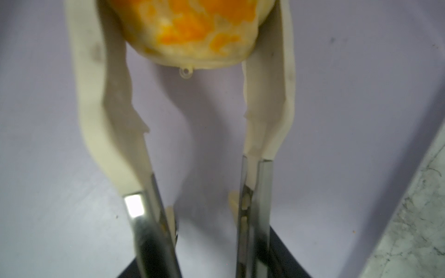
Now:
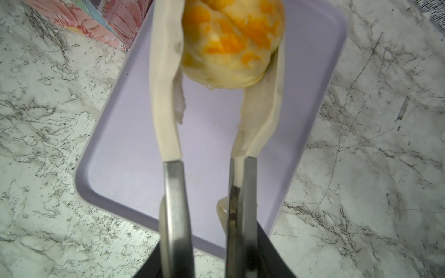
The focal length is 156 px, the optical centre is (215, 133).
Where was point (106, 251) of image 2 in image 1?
out of view
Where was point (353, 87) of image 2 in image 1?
[431, 166]
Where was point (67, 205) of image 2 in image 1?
out of view
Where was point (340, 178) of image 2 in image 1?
out of view
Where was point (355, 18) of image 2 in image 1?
out of view
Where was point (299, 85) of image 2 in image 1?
[362, 175]
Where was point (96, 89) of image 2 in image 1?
out of view
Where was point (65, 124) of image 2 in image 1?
out of view
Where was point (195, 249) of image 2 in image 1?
out of view
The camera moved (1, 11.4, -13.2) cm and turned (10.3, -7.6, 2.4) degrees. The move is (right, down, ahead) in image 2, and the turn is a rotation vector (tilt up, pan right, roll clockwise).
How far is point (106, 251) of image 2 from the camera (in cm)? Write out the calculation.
Same point in image 1: out of view, so can't triangulate
Depth ≈ 20.8 cm
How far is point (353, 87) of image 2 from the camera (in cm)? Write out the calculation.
Same point in image 1: (431, 166)
Lens distortion: small
Without the rotation = (431, 166) rotated by (-10.3, 7.6, -2.4) degrees = (526, 197)
Shift in x = 526 - 353 = 173 px
Pixels from centre = 526 - 215 = 311 px
Depth = (focal length · move right - pixels from centre · move ahead) / shift = (156 · 1 - 311 · (-13.2)) / 173 = (156 - (-4105.2)) / 173 = 4261.2 / 173 = 24.6 cm
